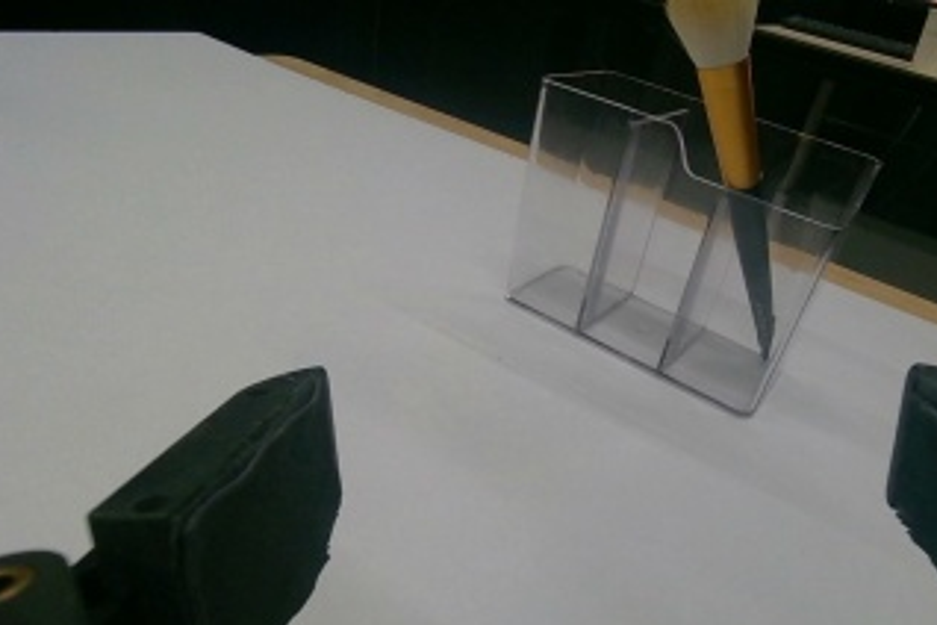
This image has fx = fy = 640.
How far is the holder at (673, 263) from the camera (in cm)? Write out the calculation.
Actual size ≈ 12.5 cm
Opposite edges: (530, 149), (812, 290)
Size in pixels = √((812 - 530)² + (290 - 149)²) = 315 px
Distance = focal length × actual size / size in pixels = 640 × 12.5 / 315 = 25.4 cm
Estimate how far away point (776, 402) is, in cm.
28.4
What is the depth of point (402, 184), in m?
0.404
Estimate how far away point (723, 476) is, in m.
0.235
